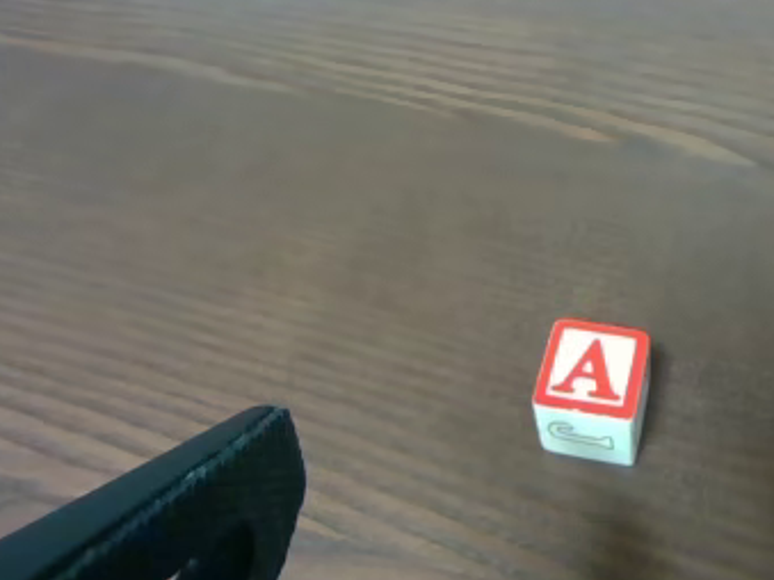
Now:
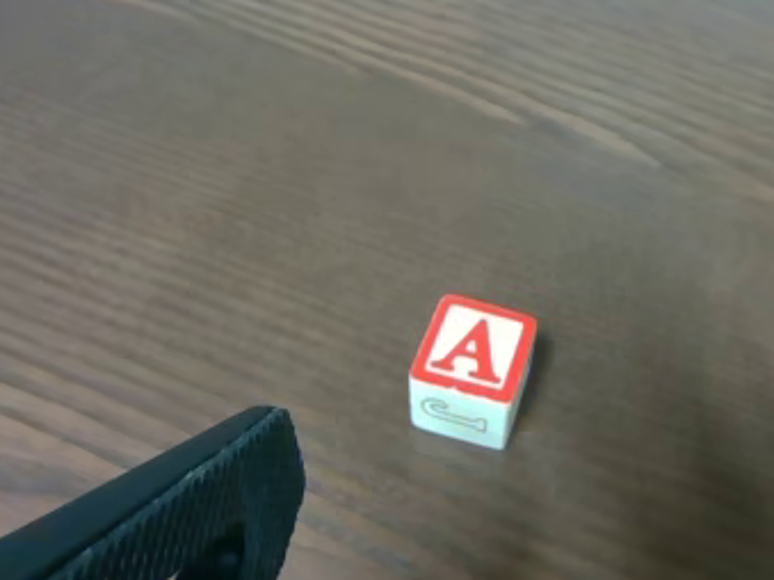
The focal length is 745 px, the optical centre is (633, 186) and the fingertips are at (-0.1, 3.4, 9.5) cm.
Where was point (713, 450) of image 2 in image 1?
out of view
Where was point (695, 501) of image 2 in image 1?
out of view
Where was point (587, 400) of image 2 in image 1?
[710, 409]
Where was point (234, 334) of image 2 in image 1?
[371, 378]
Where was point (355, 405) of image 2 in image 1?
[486, 434]
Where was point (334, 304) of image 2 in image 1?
[457, 341]
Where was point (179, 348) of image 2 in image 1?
[325, 396]
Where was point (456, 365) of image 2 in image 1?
[576, 387]
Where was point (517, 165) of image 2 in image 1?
[613, 184]
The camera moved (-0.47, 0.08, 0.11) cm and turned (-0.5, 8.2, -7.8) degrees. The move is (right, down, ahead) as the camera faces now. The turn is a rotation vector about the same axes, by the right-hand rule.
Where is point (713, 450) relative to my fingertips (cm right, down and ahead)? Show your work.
In image 1: out of view, so can't triangulate
Estimated depth ≈ 24.0 cm
Right of the camera = (x - centre x) × depth / focal length = (713 - 633) × 24.0 / 745 = 2.6 cm
Down from the camera = (y - centre y) × depth / focal length = (450 - 186) × 24.0 / 745 = 8.5 cm
From the fingertips = (right, down, depth) - fingertips = (2.6, 8.5, 24.0) - (-0.1, 3.4, 9.5) = (2.7, 5.1, 14.5) cm
Between the fingers? no
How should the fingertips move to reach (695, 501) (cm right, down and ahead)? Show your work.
In image 1: out of view, so can't triangulate
Estimated depth ≈ 22.7 cm
Right of the camera = (x - centre x) × depth / focal length = (695 - 633) × 22.7 / 745 = 1.9 cm
Down from the camera = (y - centre y) × depth / focal length = (501 - 186) × 22.7 / 745 = 9.6 cm
From the fingertips = (right, down, depth) - fingertips = (1.9, 9.6, 22.7) - (-0.1, 3.4, 9.5) = (2.0, 6.2, 13.2) cm
Between the fingers? no
